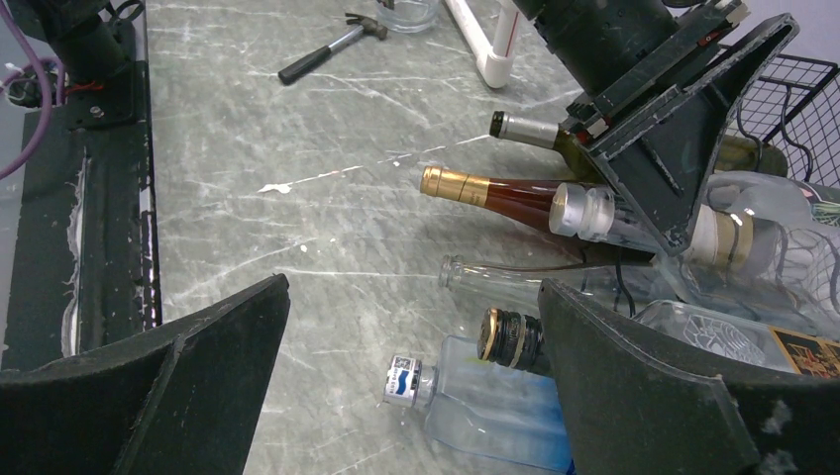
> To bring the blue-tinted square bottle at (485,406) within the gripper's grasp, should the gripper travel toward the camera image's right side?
Yes
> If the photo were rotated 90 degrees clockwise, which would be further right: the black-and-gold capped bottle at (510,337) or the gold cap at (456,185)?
The gold cap
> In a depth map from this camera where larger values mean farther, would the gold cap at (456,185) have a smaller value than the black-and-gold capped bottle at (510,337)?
No
